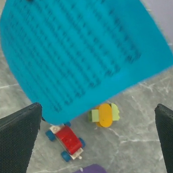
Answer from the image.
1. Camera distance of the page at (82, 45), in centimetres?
23.9cm.
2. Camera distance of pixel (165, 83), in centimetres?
63.3cm.
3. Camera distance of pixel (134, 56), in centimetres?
20.0cm.
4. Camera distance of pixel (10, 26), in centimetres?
31.7cm.
